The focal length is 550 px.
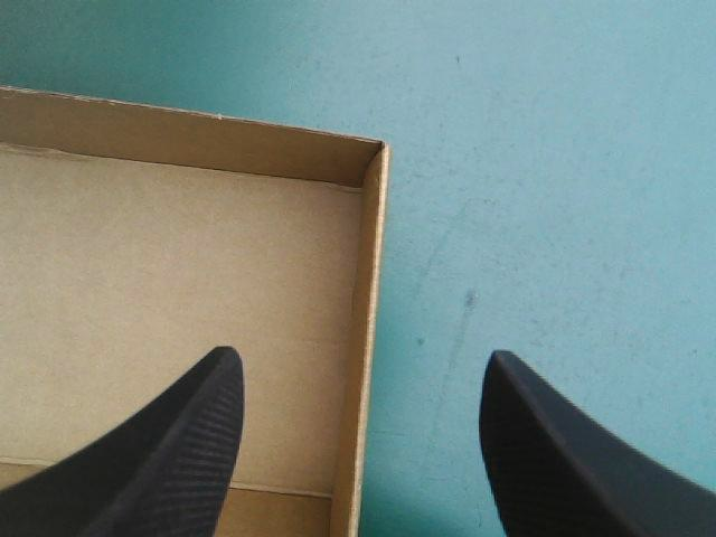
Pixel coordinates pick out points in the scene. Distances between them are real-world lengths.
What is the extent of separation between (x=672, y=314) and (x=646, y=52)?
0.513 ft

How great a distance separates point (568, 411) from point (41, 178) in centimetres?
31.4

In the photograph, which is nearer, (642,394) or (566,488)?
(566,488)

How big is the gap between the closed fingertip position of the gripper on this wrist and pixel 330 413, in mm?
195

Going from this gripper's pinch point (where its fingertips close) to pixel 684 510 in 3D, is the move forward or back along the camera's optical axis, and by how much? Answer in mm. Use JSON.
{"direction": "back", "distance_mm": 57}

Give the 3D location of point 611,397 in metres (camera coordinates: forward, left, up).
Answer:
(0.317, -0.145, -0.088)

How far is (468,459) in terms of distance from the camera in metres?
0.314

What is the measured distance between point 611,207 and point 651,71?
0.086 meters

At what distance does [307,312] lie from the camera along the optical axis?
1.024 feet

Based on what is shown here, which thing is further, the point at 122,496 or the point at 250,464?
the point at 250,464

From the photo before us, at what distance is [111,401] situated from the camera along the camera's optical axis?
30.5 cm

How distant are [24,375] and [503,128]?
0.304 meters

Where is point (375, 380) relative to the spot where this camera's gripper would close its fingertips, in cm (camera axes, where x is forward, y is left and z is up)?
(19.4, -0.9, -4.7)

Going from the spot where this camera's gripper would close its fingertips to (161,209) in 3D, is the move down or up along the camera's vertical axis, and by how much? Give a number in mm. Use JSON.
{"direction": "up", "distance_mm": 51}

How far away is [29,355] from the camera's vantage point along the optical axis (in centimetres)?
30.6

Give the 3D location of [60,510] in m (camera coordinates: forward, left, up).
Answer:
(0.063, 0.033, -0.030)

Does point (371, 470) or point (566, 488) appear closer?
point (566, 488)

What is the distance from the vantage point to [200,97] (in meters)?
0.328

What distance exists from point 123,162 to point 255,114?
0.262 feet

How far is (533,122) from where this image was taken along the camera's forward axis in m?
0.329

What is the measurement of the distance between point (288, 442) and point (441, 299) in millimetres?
117

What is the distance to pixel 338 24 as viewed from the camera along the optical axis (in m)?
0.333

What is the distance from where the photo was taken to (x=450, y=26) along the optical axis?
333 millimetres

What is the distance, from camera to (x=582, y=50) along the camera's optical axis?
33.3cm

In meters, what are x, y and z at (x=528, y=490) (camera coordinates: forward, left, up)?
(0.094, -0.029, -0.042)
